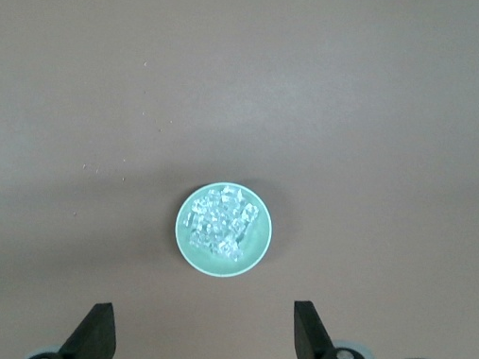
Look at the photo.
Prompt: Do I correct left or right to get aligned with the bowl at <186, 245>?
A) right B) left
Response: B)

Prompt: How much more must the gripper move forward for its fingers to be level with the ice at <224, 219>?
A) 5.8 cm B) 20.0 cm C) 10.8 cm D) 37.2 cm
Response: D)

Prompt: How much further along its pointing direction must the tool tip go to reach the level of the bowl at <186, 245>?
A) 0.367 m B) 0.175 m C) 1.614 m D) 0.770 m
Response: A)

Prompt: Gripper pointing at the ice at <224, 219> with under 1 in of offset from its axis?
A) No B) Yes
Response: A)

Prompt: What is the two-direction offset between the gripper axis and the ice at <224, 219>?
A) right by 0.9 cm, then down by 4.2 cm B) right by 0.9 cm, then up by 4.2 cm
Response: A)

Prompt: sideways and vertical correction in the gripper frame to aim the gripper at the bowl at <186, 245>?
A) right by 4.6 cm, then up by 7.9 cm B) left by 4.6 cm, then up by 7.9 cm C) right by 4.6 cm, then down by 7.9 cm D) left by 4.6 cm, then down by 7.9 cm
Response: D)

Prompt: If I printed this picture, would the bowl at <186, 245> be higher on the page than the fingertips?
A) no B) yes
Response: B)

